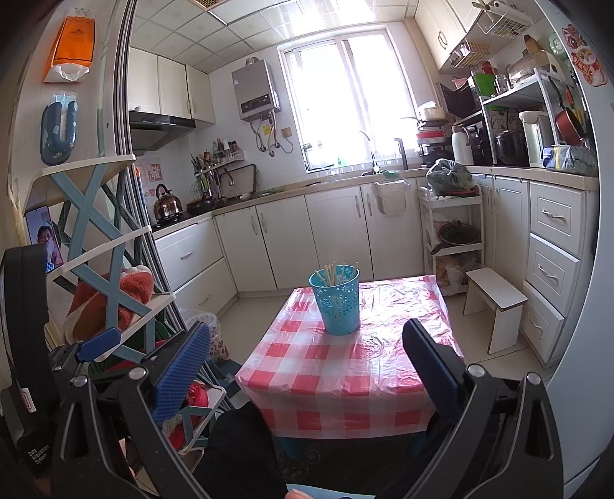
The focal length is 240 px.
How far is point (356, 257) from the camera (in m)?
1.608
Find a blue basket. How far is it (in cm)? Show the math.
Position in the image: (337, 302)
Edge pixels: (315, 300), (358, 300)
Size in pixels = 358 - 315 = 43 px
Actual size ≈ 11.0 cm
Distance = focal length * actual size / size in pixels = 240 * 11.0 / 43 = 61.4 cm
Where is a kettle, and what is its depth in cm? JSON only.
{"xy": [167, 207], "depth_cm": 154.6}
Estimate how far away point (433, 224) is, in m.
1.184
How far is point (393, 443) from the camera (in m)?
0.576
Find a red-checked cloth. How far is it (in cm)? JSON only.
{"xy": [314, 383], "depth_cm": 45.9}
